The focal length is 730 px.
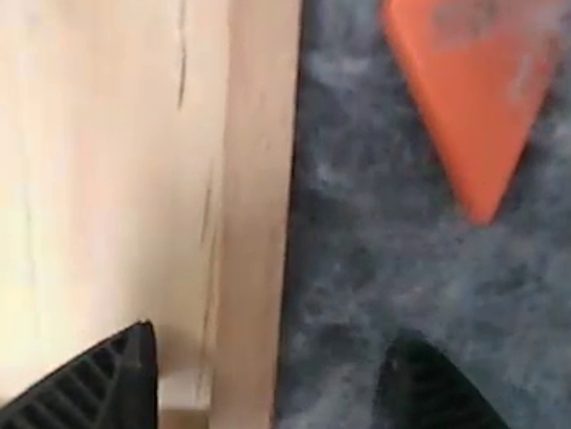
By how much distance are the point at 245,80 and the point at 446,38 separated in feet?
0.097

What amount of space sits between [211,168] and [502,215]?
1.83 inches

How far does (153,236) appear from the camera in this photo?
0.120m

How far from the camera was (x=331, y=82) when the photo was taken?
115mm

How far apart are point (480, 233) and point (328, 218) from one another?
0.024 metres

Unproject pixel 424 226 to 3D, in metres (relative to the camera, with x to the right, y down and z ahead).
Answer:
(0.022, 0.002, 0.120)

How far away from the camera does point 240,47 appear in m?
0.110

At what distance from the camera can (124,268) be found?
12.0cm

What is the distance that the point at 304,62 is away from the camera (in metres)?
0.115

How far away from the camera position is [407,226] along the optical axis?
4.71 inches

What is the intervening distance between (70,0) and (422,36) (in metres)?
0.054

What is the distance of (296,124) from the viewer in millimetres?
117

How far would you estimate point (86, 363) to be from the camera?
10.8 centimetres

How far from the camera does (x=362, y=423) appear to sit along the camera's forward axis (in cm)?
12.5

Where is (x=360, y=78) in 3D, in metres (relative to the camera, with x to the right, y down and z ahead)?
(0.012, -0.021, 0.115)

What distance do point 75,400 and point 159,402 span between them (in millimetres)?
24

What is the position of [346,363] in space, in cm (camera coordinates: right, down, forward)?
(1.0, 2.5, 12.4)

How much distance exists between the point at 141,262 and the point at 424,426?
51 millimetres
